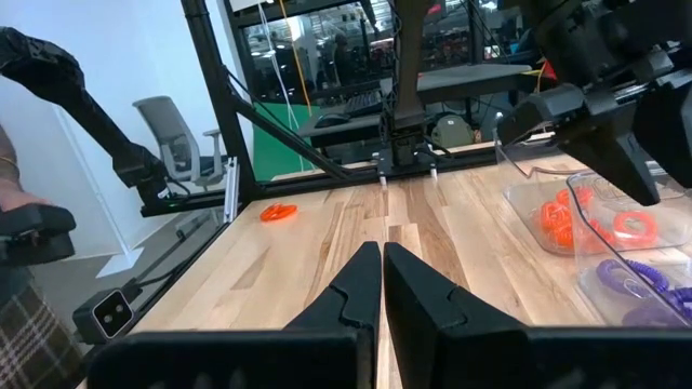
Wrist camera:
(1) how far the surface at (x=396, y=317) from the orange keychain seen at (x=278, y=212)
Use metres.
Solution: 0.626 metres
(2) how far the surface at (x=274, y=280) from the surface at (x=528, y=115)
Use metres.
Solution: 0.365 metres
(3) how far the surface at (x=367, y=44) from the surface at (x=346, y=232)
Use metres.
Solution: 3.185 metres
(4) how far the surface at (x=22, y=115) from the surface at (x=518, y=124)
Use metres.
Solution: 3.191 metres
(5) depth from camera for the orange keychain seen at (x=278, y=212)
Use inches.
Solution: 27.4 inches
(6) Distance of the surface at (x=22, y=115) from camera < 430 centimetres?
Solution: Yes
